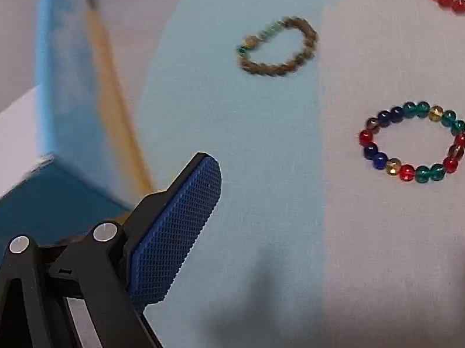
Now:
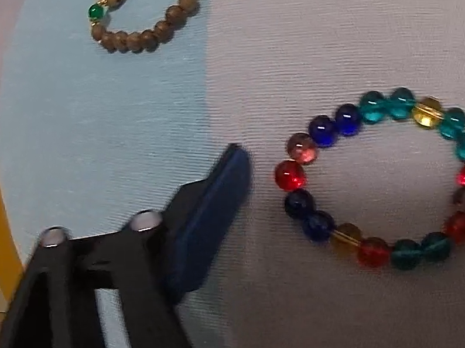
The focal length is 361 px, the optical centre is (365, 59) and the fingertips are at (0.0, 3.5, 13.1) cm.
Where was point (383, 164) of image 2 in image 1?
[412, 134]
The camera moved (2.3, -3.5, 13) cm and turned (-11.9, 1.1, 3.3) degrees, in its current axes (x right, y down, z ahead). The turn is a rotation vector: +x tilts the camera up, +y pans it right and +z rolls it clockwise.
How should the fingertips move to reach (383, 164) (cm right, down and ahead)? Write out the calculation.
Match in image 1: (412, 134)
Lens distortion: small
With the camera's turn undone = (412, 134) rotated by (11.9, -1.1, -3.3) degrees = (406, 55)
Shift in y = 55 − 164 = -109 px
Pixels from centre = 55 − 59 = -4 px
Depth = (focal length × move down − pixels from centre × move ahead) / shift = (361 × (-3.5) − (-4) × 13) / (-109) = (-1263.5 − (-52)) / (-109) = -1211.5 / (-109) = 11.1 cm
Right of the camera = (x − centre x) × depth / focal length = (383 − 365) × 11.1 / 361 = 0.6 cm
Down from the camera = (y − centre y) × depth / focal length = (164 − 59) × 11.1 / 361 = 3.2 cm
Offset = (right, down, depth) − fingertips = (0.6, 3.2, 11.1) − (0.0, 3.5, 13.1) = (0.6, -0.3, -2.0) cm
Between the fingers? yes
